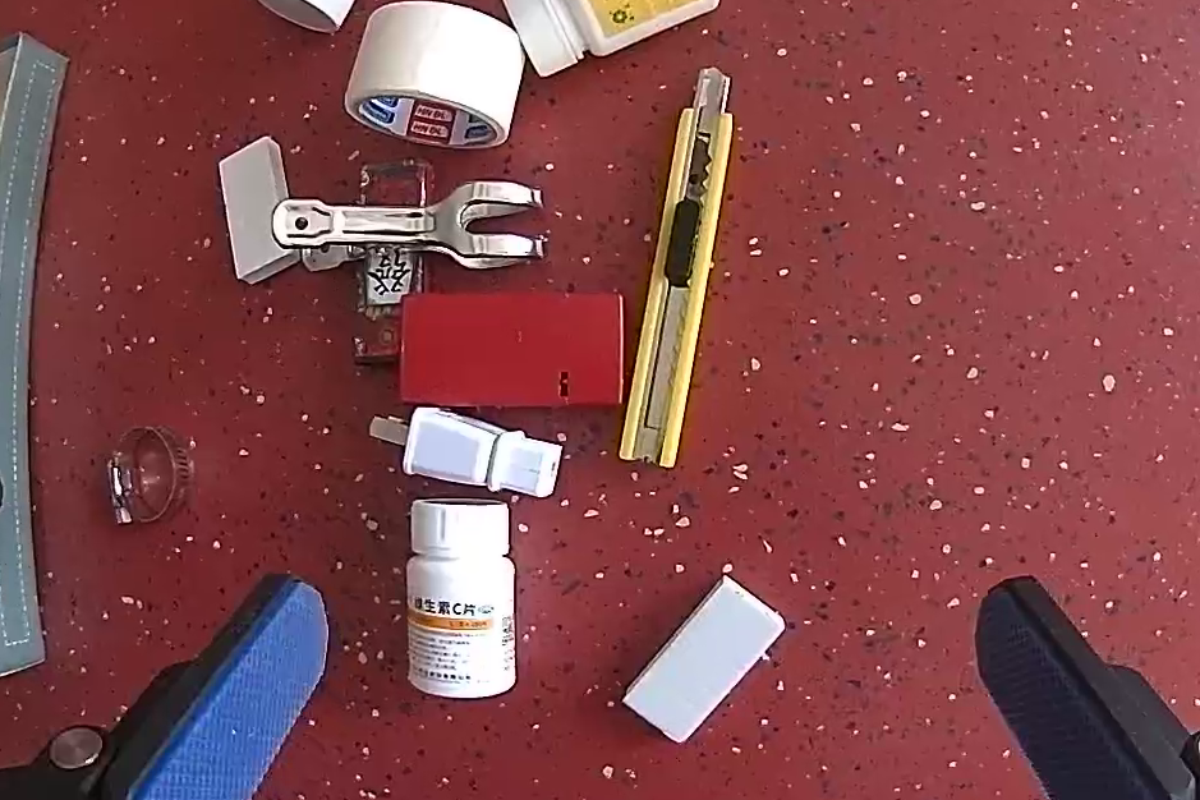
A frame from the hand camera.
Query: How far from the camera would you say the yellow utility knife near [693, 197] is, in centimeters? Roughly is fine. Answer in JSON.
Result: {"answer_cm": 24}
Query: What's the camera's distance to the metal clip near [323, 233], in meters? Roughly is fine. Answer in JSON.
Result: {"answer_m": 0.22}
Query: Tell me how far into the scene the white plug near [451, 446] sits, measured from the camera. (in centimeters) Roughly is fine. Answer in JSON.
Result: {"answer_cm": 22}
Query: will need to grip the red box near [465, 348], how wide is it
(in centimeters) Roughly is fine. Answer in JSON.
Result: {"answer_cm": 3}
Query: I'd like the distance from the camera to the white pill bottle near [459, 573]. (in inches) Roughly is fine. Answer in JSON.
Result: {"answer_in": 8}
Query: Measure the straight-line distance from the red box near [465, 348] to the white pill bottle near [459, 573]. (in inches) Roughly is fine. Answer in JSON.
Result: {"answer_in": 3}
